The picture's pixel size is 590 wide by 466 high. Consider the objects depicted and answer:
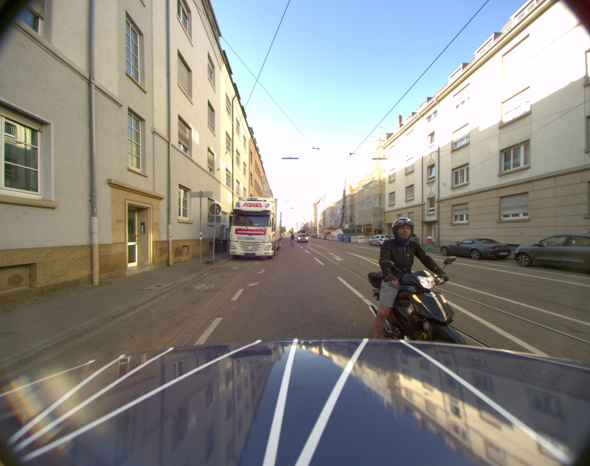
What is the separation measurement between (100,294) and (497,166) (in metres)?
22.1

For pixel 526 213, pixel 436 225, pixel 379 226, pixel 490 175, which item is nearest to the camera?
pixel 526 213

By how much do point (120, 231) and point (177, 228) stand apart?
138 inches

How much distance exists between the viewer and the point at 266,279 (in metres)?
7.56

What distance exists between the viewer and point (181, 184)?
10341mm

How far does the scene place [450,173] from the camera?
1870 centimetres

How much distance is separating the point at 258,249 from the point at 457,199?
58.3ft

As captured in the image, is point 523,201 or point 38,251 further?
point 523,201

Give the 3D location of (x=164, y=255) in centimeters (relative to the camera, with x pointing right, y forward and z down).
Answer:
(-557, 880, 86)

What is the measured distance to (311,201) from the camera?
158ft

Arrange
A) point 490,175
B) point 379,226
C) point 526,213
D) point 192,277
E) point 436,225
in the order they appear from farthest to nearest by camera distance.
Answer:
1. point 379,226
2. point 436,225
3. point 490,175
4. point 526,213
5. point 192,277

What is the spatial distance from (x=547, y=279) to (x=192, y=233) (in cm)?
1536

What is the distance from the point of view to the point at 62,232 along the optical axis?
192 inches

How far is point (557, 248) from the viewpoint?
8725 millimetres

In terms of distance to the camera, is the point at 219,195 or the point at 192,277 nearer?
the point at 192,277

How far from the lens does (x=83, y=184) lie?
5354mm

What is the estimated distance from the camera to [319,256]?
1433cm

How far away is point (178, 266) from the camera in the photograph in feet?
32.2

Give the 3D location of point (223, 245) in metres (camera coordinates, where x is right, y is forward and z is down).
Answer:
(-5.23, 14.90, 0.74)

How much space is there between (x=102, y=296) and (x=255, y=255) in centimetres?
684

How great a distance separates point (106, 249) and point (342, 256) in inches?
488

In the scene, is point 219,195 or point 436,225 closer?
point 219,195

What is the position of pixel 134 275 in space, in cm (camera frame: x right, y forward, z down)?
(-552, 708, 136)
